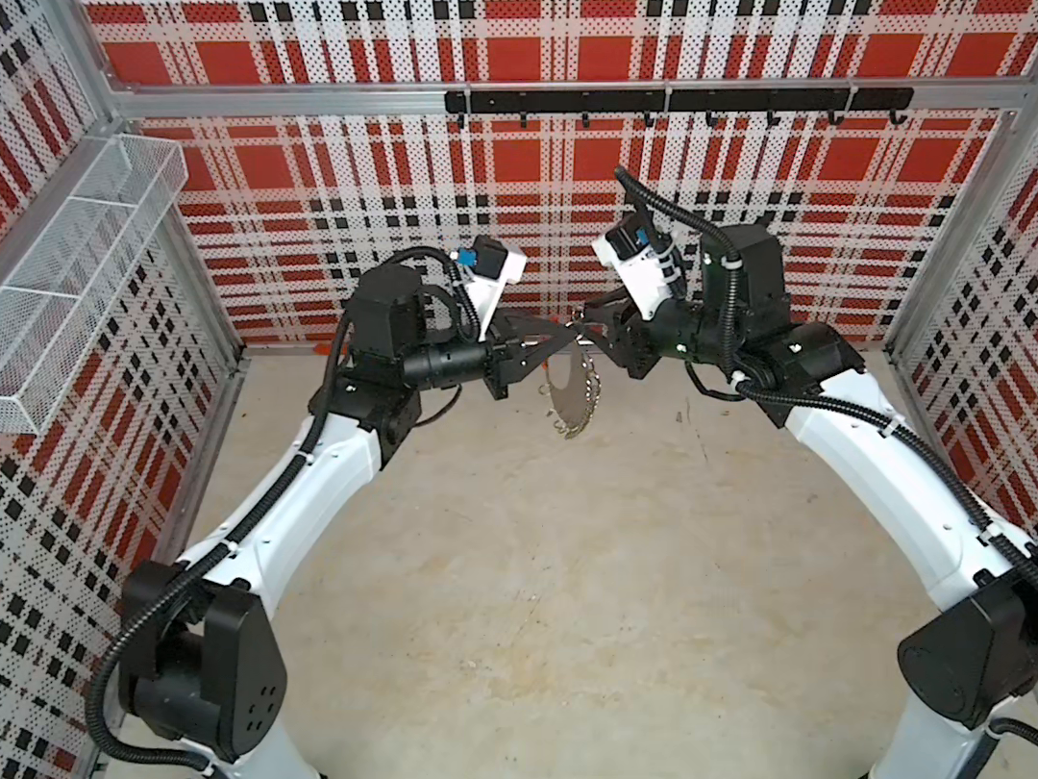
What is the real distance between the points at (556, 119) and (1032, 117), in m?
0.624
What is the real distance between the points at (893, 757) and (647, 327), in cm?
44.0
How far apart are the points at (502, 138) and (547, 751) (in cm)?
80.5
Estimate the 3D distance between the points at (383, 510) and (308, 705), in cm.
28.9
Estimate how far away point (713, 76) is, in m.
0.924
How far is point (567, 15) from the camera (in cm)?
86.1
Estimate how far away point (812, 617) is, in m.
0.920
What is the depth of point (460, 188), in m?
1.062
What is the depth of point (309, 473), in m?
0.545
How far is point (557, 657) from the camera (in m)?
0.892
